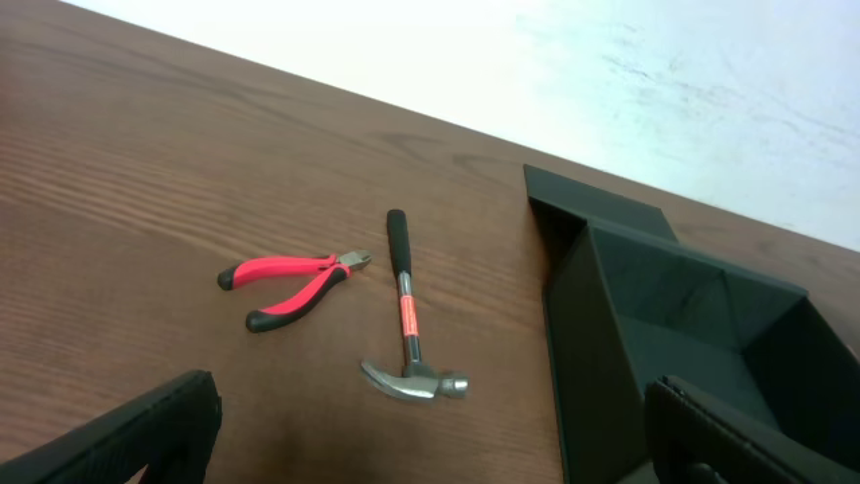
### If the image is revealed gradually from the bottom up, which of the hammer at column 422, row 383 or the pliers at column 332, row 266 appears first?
The hammer.

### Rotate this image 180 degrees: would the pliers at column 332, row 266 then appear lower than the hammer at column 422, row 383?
Yes.

